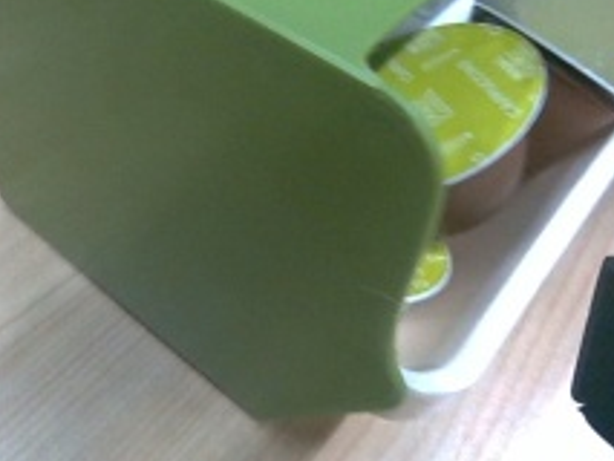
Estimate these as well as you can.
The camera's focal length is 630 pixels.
- distance from camera to the spot at (136, 450)?
(A) 8.2cm (B) 11.9cm (C) 17.1cm (D) 5.7cm
- (C) 17.1cm
- Is the yellow-green foil lid near (465, 82) in excess of 7cm from the lens?
(A) Yes (B) No
- (A) Yes
- What's the distance from my viewpoint to the spot at (85, 188)?
(A) 15.7cm (B) 30.4cm
- (A) 15.7cm
